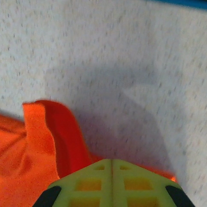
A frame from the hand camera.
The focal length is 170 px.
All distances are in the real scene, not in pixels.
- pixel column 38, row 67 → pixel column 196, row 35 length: 214 mm.
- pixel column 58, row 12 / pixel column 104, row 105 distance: 153 mm.
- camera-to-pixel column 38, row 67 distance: 238 mm.
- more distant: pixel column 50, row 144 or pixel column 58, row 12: Pixel column 58, row 12.
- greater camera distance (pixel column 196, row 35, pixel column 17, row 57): Pixel column 17, row 57.
